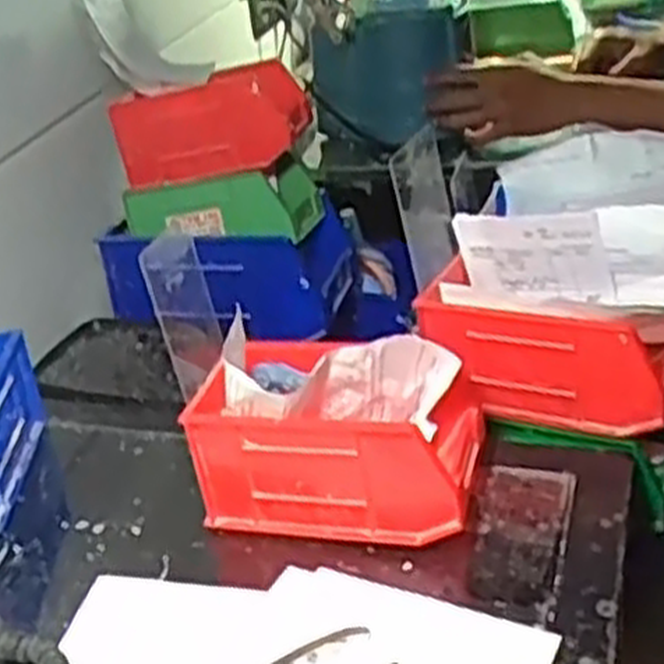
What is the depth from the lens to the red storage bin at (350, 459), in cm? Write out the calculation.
Edge pixels: (178, 421), (482, 449)
Real size parallel to the image plane ≈ 19.7 cm
Apparent size = √((482 − 178)² + (449 − 421)²) = 305 px
Focal length ≈ 1030 px
Distance = focal length × real size ÷ apparent size = 1030 × 19.7 ÷ 305 = 66.5 cm
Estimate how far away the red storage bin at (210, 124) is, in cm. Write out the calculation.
Edge pixels: (117, 147), (310, 103)
Real size parallel to the image plane ≈ 18.8 cm
Apparent size = √((310 − 117)² + (147 − 103)²) = 198 px
Distance = focal length × real size ÷ apparent size = 1030 × 18.8 ÷ 198 = 97.8 cm
